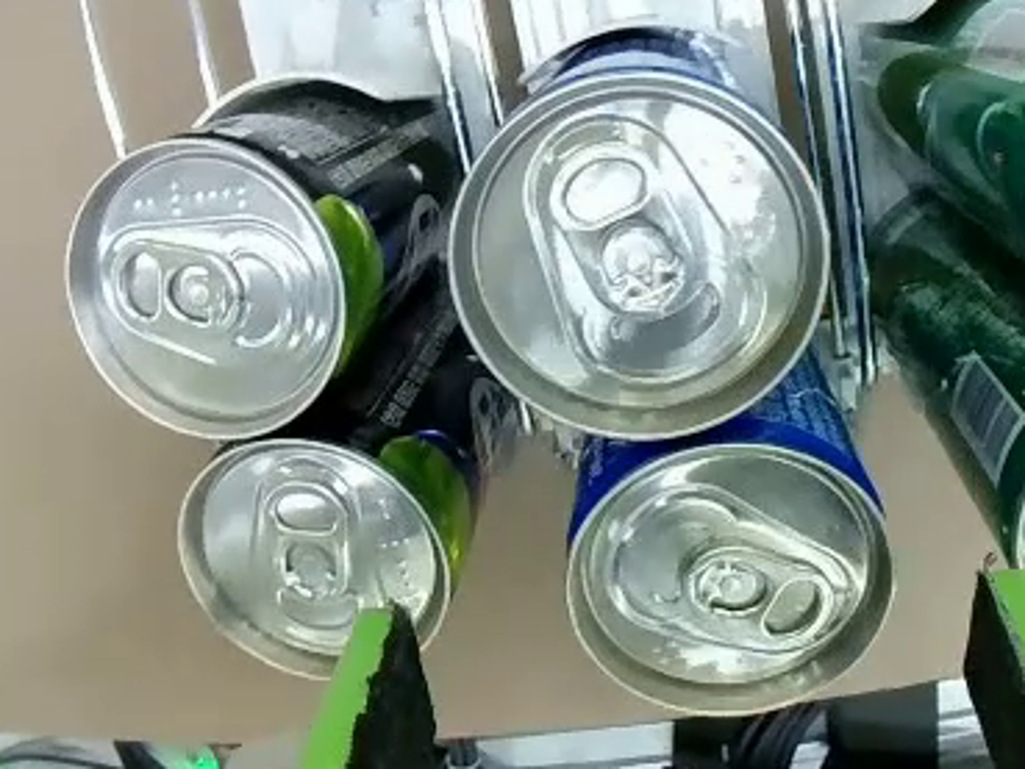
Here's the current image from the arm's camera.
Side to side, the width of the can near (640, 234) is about 0.050m.
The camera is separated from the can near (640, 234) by 0.134m.
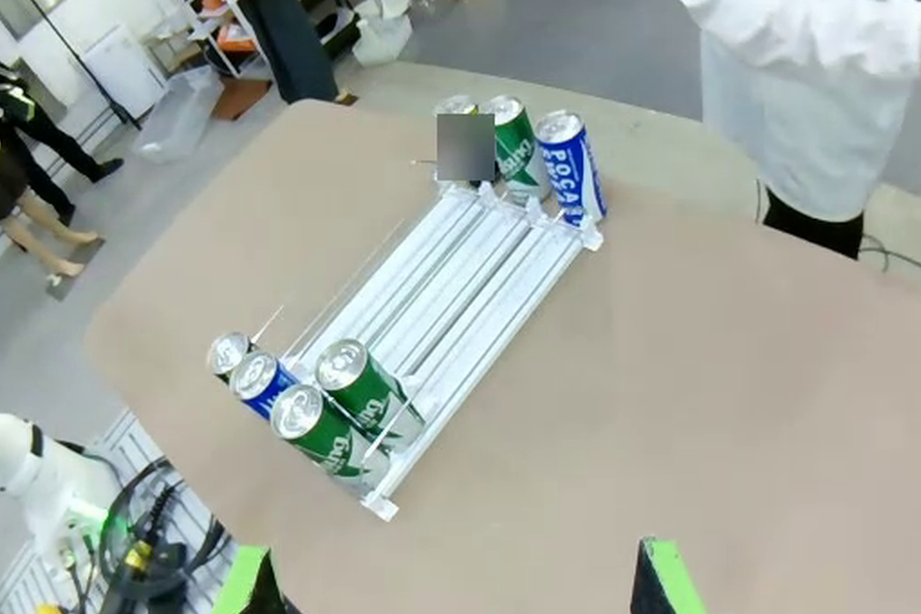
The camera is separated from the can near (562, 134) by 0.635m.
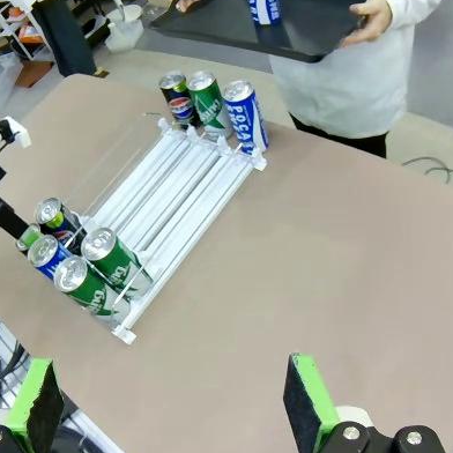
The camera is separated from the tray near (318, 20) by 0.596m.
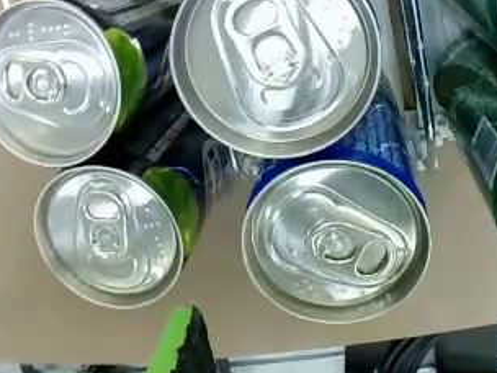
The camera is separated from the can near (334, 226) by 0.155m.
